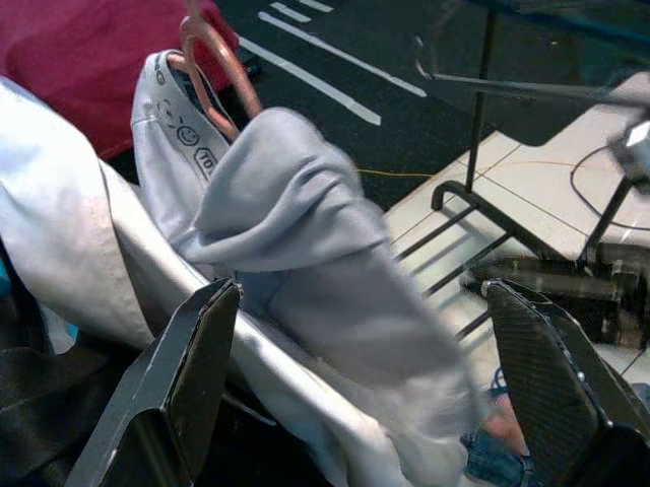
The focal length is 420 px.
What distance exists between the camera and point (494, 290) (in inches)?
4.10

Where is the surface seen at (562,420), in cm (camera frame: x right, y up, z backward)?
(4.4, -3.2, -7.3)

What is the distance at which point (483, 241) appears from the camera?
969 mm

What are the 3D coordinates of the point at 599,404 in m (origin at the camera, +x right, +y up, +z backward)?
(0.046, -0.026, -0.066)

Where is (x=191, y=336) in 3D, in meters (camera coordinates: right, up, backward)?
(-0.026, -0.018, -0.080)

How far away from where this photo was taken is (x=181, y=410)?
0.230 feet

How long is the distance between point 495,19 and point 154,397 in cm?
79.7

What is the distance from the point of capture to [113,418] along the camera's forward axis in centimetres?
6.6

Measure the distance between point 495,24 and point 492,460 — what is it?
2.571 ft

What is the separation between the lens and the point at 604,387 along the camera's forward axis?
6.8 centimetres

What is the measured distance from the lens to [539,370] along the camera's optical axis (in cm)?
8.3

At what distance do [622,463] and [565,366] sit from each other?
0.02 metres

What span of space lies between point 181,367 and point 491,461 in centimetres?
85.3

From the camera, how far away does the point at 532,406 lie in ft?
0.28

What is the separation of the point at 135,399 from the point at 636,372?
3.375 ft

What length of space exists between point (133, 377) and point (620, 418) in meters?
0.08

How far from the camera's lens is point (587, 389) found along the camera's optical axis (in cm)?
6.9

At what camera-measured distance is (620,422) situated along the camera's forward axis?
0.205 feet
